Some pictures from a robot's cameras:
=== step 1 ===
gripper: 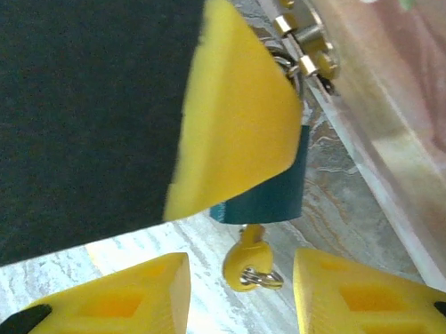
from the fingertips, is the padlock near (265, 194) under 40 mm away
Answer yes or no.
yes

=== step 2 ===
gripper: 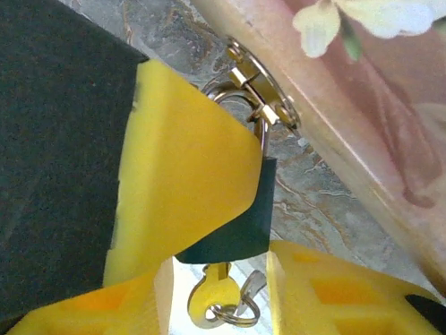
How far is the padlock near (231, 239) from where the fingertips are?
9 mm

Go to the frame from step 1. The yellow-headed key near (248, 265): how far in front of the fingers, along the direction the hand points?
13 mm

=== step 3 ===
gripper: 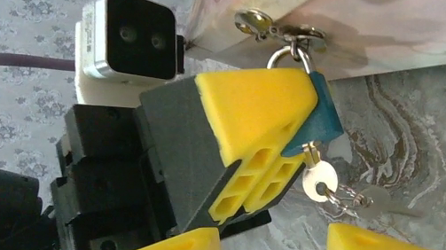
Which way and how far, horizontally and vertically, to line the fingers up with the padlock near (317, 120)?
16 mm right, 17 mm up

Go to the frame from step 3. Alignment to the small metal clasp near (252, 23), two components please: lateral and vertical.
7 mm left, 47 mm up

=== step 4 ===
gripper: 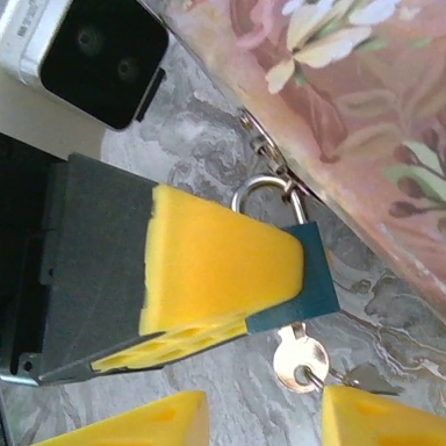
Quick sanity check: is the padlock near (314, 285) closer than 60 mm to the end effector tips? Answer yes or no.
yes

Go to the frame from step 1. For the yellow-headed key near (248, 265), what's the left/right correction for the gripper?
2 mm right

